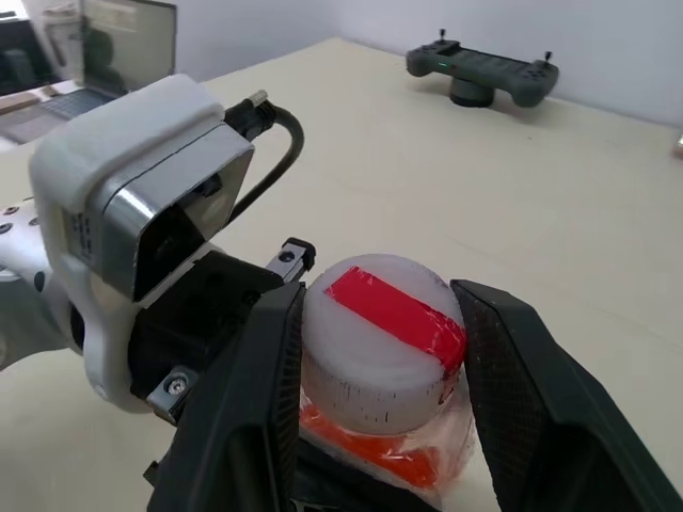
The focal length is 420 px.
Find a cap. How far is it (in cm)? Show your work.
Location: (376, 338)
Opposite edges: (383, 255), (383, 434)
Apparent size = 434 - 255 = 179 px
Actual size ≈ 4.1 cm
Distance = focal length × actual size / apparent size = 420 × 4.1 / 179 = 9.6 cm
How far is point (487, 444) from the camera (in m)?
0.079
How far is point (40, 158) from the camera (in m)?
0.091
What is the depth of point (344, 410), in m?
0.090
